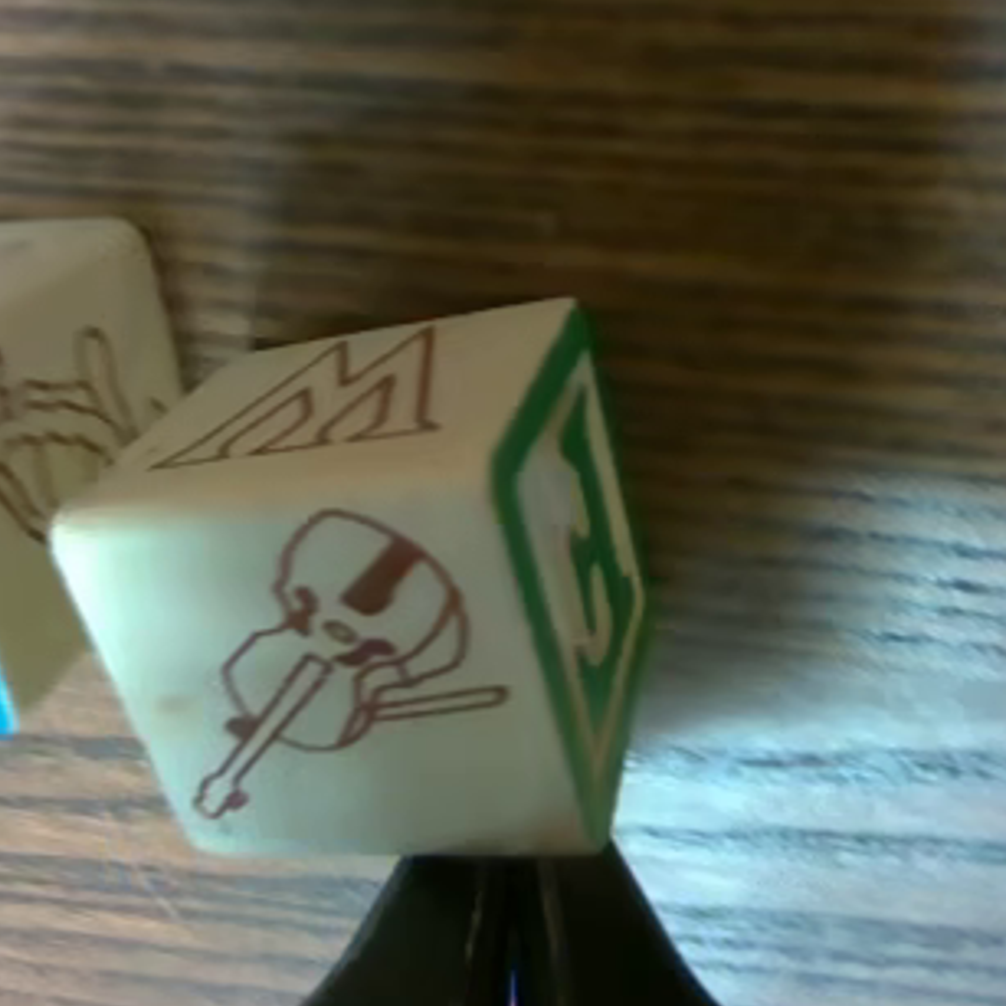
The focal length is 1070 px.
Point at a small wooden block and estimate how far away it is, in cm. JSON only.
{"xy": [345, 548], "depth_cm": 6.3}
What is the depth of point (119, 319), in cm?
8.6
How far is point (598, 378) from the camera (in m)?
0.09
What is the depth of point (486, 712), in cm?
6.6
